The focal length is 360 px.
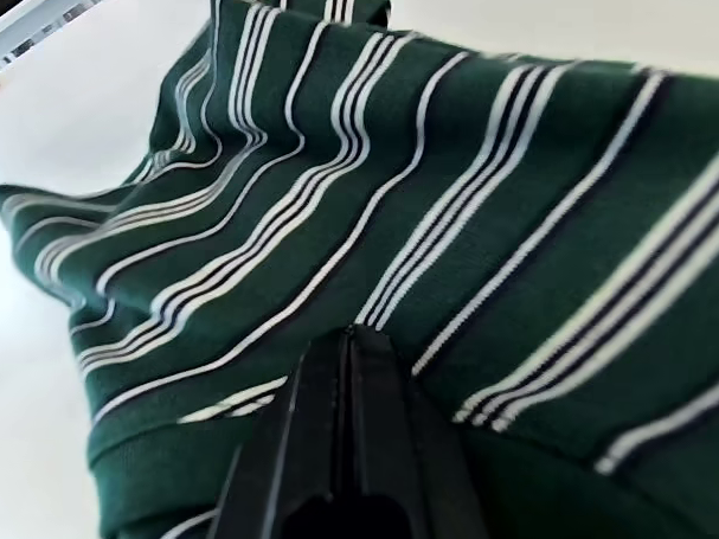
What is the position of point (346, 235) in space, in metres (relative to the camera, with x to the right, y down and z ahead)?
(-0.004, -0.010, 0.108)

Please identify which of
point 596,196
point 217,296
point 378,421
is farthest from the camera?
point 217,296

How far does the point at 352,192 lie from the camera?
0.112 metres

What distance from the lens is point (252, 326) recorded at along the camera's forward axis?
0.100 metres

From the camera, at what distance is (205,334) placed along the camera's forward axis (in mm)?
102

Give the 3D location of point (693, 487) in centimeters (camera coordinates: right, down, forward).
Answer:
(6.0, 3.9, 6.0)

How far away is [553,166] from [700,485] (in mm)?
68

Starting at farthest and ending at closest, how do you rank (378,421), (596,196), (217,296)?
(217,296), (596,196), (378,421)

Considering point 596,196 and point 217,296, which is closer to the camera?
point 596,196

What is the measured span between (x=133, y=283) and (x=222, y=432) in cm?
5.9

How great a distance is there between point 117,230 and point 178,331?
0.053 meters

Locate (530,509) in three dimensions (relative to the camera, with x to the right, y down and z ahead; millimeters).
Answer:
(32, 44, 64)

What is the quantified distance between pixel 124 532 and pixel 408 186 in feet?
0.349

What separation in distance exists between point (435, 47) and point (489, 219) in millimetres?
50

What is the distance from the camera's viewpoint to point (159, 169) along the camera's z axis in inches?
6.03

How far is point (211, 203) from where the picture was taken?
13.5cm

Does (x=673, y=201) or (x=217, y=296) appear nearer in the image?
(x=673, y=201)

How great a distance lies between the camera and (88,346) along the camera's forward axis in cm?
11.0

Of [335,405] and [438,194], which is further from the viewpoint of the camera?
[438,194]

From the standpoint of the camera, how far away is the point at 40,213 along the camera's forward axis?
0.136 m

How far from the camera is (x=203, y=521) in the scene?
6.9 centimetres

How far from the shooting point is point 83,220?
137 mm

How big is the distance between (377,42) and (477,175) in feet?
0.170
